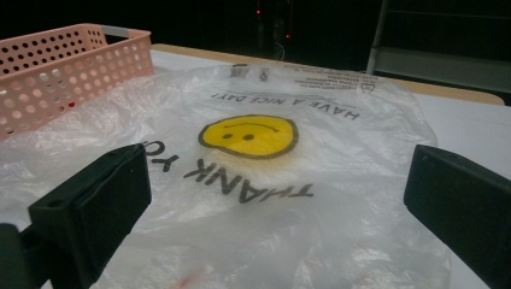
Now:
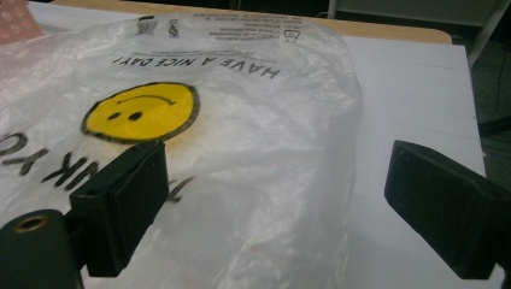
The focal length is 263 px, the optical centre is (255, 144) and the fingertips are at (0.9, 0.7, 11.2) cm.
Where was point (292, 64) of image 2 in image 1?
[369, 110]
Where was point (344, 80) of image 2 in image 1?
[417, 125]
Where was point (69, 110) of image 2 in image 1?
[187, 129]
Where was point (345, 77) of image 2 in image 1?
[417, 123]
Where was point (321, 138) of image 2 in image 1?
[402, 168]
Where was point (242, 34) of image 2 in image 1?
[324, 83]
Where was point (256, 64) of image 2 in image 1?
[339, 107]
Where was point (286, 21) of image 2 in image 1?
[364, 76]
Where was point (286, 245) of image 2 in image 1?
[390, 240]
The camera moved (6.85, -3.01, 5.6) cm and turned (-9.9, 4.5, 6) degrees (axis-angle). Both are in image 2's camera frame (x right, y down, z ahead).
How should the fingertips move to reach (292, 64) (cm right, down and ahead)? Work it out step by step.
Match in image 1: (369, 110)
Lens distortion: small
With the camera's turn undone = (369, 110) rotated by (9.9, -4.5, -6) degrees = (343, 53)
Shift in x = 343 - 292 = 51 px
Pixels from centre = 343 - 255 = 88 px
Depth = (focal length × move right - pixels from centre × move ahead) / shift = (263 × 6.85 - 88 × 5.6) / 51 = (1801.55 - 492.8) / 51 = 1308.75 / 51 = 25.7 cm
Right of the camera = (x - centre x) × depth / focal length = (292 - 255) × 25.7 / 263 = 3.6 cm
Down from the camera = (y - centre y) × depth / focal length = (64 - 144) × 25.7 / 263 = -7.8 cm
Offset = (right, down, depth) - fingertips = (3.6, -7.8, 25.7) - (0.9, 0.7, 11.2) = (2.7, -8.5, 14.5) cm
Would the fingertips close on that exact spot? no
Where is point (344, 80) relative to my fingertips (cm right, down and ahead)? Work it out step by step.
Match in image 1: (417, 125)
Lens distortion: small
With the camera's turn undone = (417, 125) rotated by (9.9, -4.5, -6) degrees = (389, 64)
Shift in x = 389 - 344 = 45 px
Pixels from centre = 389 - 255 = 134 px
Depth = (focal length × move right - pixels from centre × move ahead) / shift = (263 × 6.85 - 134 × 5.6) / 45 = (1801.55 - 750.4) / 45 = 1051.15 / 45 = 23.4 cm
Right of the camera = (x - centre x) × depth / focal length = (344 - 255) × 23.4 / 263 = 7.9 cm
Down from the camera = (y - centre y) × depth / focal length = (80 - 144) × 23.4 / 263 = -5.7 cm
Offset = (right, down, depth) - fingertips = (7.9, -5.7, 23.4) - (0.9, 0.7, 11.2) = (7.0, -6.4, 12.2) cm
Would the fingertips close on that exact spot? no
